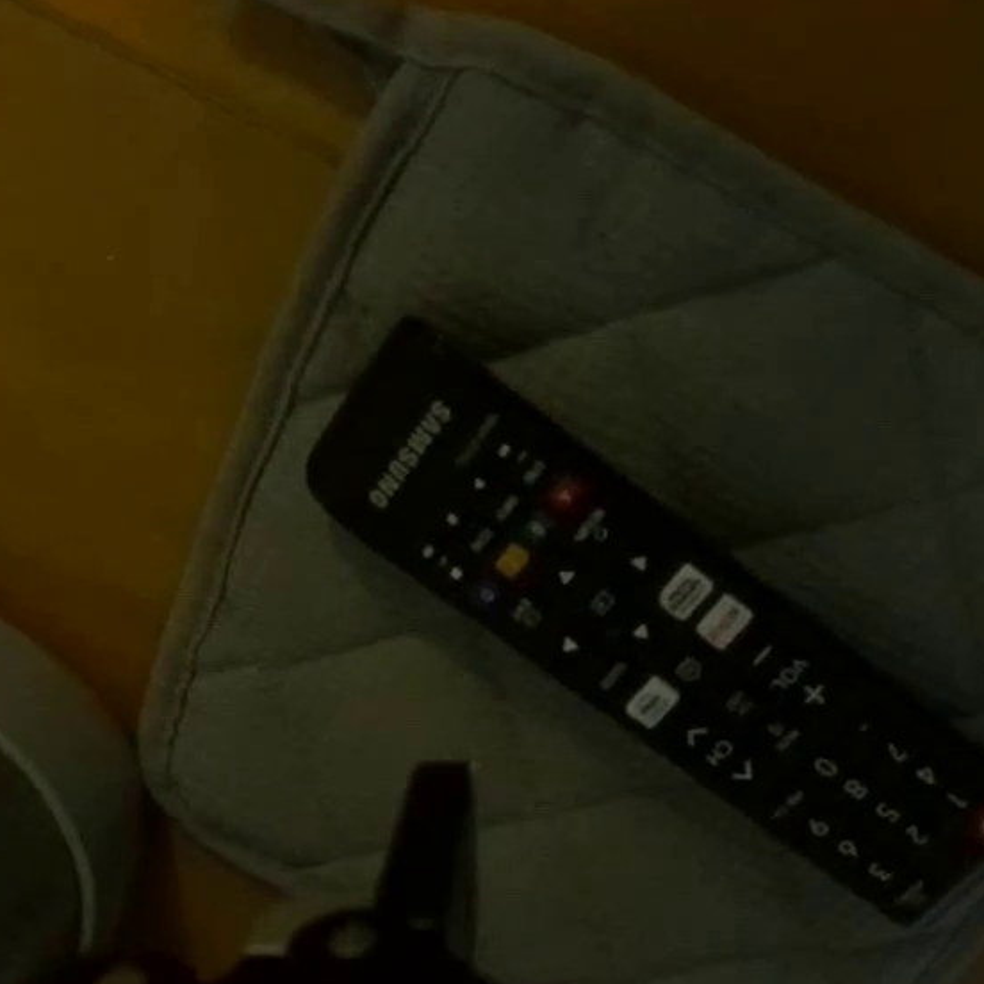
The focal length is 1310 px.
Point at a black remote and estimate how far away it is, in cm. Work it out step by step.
Pixel: (455, 476)
Endpoints: (347, 396), (969, 871)
Span in the image = √((969 - 347)² + (871 - 396)²) = 783 px
Physical span ≈ 16.8 cm
Distance = focal length × physical span / span in the image = 1310 × 16.8 / 783 = 28.1 cm
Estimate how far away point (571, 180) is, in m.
0.256
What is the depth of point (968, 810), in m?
0.283
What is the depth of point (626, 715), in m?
0.278
